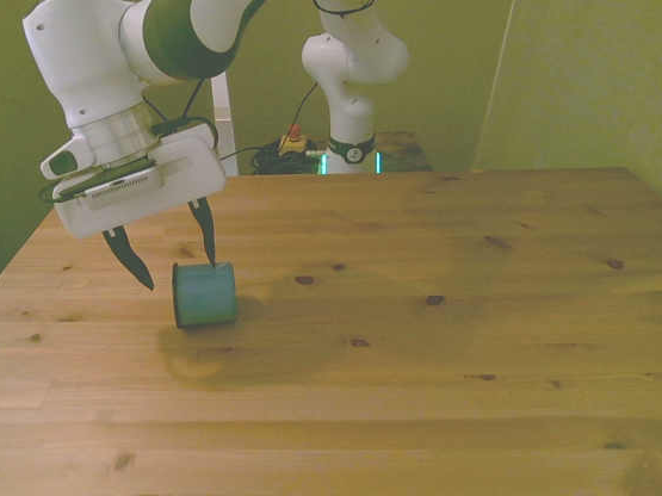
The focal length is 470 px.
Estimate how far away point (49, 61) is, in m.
0.468
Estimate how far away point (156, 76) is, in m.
0.522
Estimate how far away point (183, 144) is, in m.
0.534
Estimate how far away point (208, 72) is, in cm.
49.3
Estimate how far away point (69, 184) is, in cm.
53.1
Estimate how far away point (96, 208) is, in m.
0.551
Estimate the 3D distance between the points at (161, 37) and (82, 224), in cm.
24.2
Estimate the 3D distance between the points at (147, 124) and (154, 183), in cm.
6.9
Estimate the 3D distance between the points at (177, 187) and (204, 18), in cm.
19.3
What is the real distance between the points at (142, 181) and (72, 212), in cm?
9.2
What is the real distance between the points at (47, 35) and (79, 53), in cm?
3.3
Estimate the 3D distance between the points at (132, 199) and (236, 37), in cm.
22.1
